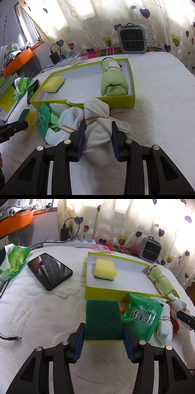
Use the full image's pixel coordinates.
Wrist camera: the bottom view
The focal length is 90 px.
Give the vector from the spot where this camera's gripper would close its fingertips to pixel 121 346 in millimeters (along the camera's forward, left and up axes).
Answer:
(2, -31, -40)

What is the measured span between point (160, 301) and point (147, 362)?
13.7 cm

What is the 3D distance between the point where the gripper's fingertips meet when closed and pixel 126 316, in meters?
0.045

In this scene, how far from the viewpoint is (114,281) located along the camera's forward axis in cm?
22.2

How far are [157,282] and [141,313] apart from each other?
0.168m

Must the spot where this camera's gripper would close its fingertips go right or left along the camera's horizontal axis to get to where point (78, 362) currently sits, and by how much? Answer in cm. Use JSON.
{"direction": "left", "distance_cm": 3.6}

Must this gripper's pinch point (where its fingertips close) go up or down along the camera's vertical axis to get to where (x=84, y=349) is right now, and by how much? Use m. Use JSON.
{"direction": "down", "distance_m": 0.037}

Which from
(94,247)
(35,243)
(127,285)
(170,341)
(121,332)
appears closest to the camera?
(121,332)

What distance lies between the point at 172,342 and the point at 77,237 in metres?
0.564

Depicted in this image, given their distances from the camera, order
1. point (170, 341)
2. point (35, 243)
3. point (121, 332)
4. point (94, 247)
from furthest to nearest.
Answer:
point (35, 243), point (94, 247), point (170, 341), point (121, 332)

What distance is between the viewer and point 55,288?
183 millimetres

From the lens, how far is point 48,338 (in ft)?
0.388

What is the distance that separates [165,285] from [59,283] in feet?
0.901

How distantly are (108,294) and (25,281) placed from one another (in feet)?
0.685

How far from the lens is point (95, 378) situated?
3.59 inches

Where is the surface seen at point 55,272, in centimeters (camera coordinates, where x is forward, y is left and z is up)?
(20.0, 10.1, 5.8)

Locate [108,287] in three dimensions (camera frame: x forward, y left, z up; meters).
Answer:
(0.205, -0.024, 0.021)

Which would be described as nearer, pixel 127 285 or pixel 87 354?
pixel 87 354

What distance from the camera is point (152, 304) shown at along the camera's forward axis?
0.141 meters

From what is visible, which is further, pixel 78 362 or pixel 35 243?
pixel 35 243

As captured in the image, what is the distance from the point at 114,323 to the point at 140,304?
63 mm

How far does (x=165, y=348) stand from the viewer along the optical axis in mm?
55

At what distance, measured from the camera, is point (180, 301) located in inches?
5.67

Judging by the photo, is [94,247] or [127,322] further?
[94,247]

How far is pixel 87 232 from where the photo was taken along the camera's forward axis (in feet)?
1.384

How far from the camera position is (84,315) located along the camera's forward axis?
157 mm

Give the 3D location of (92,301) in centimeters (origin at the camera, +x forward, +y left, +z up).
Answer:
(12.3, 0.7, -0.7)
